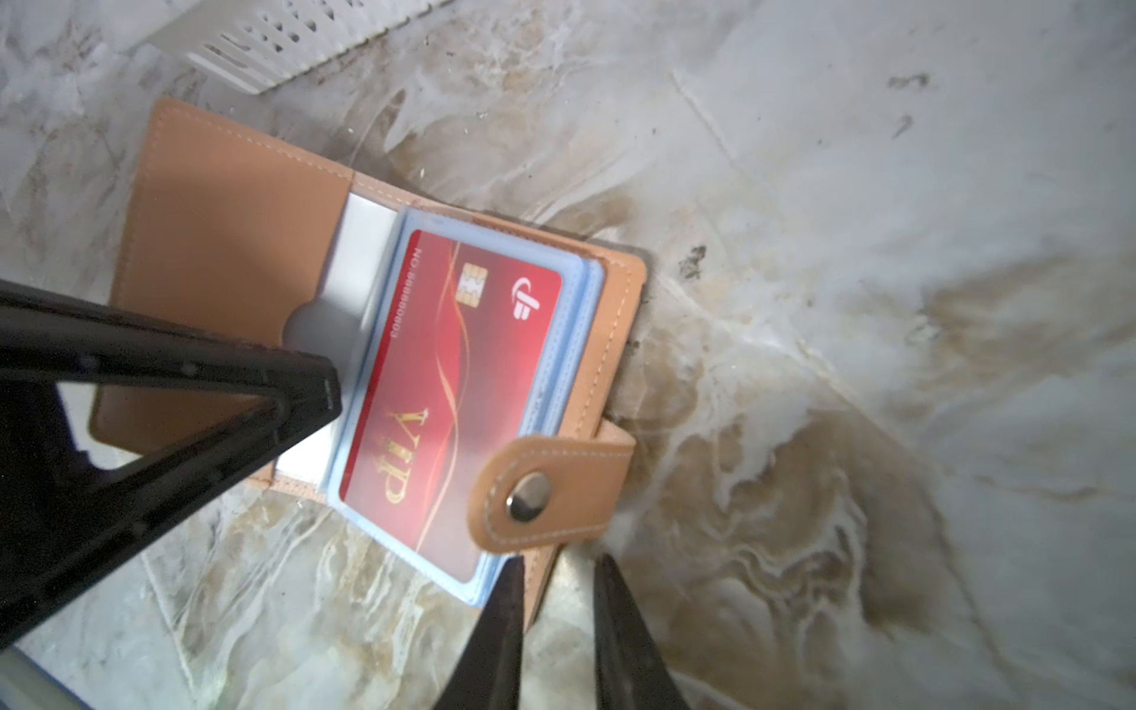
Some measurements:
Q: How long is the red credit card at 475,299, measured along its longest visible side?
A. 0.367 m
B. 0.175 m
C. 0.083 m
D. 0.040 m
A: C.
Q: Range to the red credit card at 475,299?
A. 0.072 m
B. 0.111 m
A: B.
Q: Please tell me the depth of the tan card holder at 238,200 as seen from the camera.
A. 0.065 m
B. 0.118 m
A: B.
